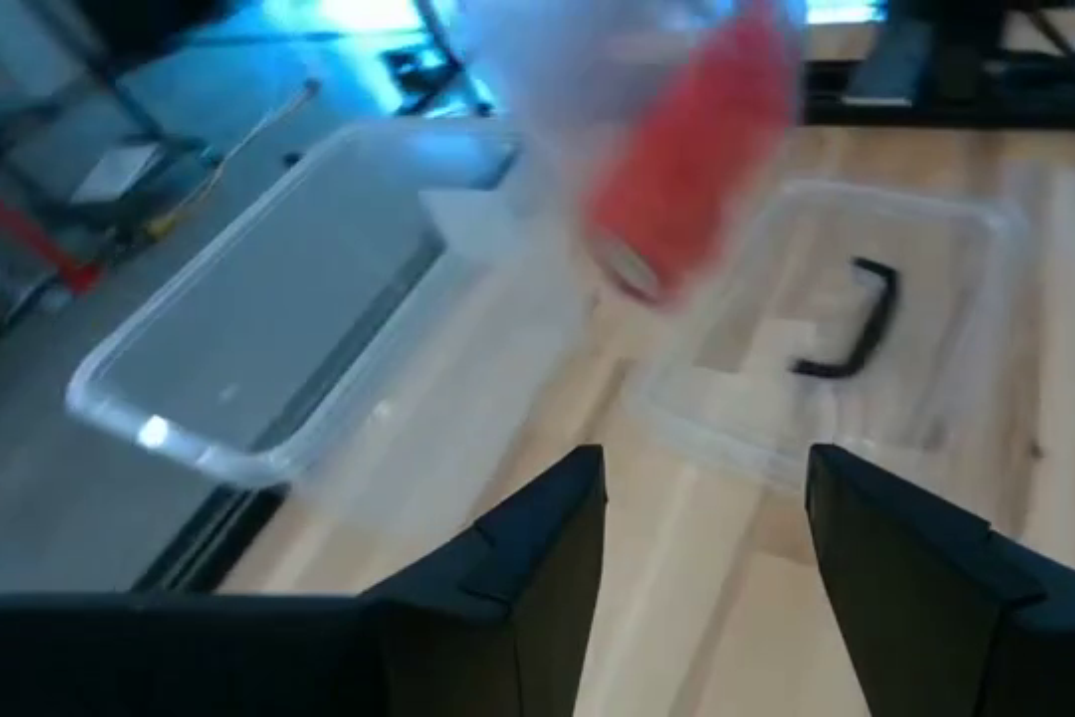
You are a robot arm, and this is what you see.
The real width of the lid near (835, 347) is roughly 194 mm.
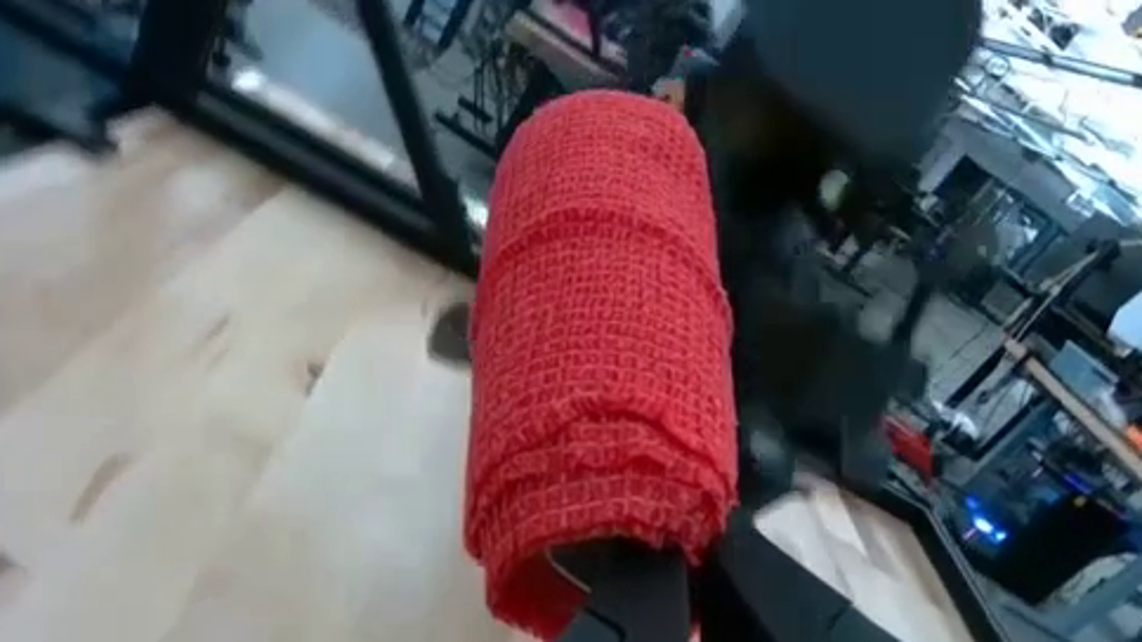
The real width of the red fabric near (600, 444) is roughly 38 mm.
